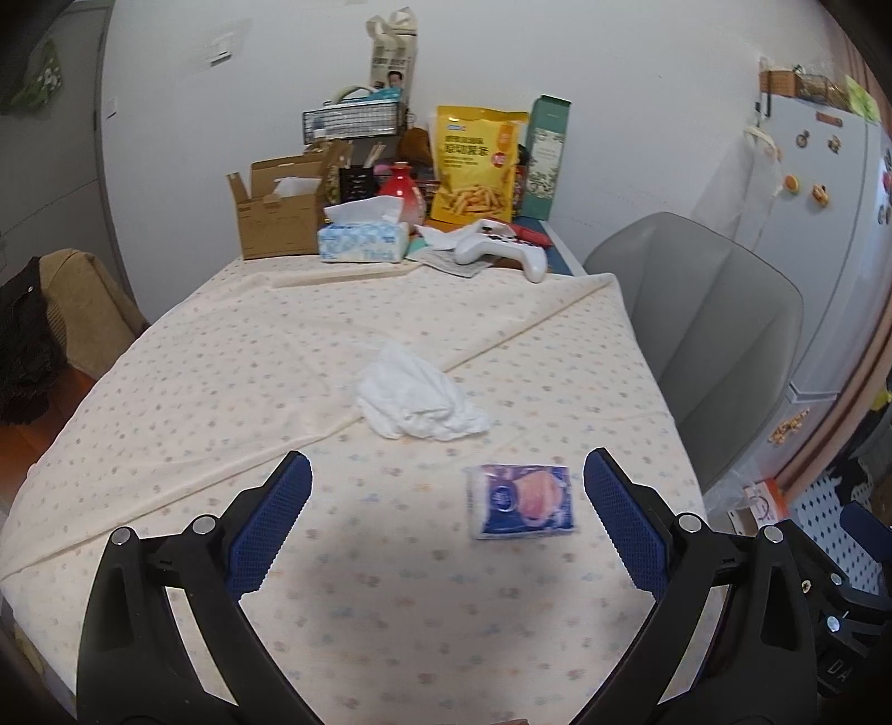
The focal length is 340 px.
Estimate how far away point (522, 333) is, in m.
0.410
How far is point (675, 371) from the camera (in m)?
0.547
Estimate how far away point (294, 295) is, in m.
0.443
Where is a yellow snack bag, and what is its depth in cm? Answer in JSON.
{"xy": [475, 139], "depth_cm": 64.5}
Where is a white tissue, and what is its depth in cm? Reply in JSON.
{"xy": [404, 394], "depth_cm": 26.8}
